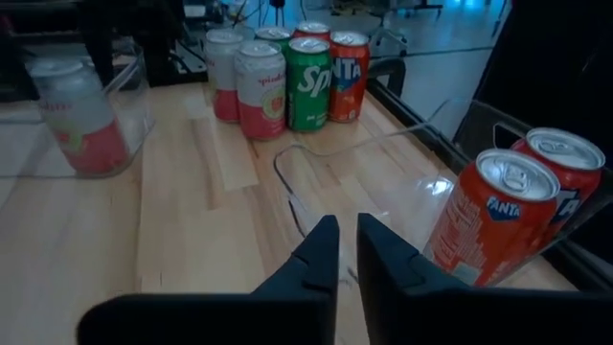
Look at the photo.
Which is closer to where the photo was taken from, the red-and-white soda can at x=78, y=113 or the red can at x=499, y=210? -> The red can is the nearer one.
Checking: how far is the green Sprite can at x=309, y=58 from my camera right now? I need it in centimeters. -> 39.5cm from the camera.
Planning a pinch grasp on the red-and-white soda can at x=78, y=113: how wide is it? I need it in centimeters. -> Just about 6.7cm.
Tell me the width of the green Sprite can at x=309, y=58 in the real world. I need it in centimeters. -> 5.7cm, roughly.
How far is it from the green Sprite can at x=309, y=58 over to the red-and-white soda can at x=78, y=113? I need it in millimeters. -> approx 267mm
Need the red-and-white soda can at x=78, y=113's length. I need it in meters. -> 0.132m, roughly.
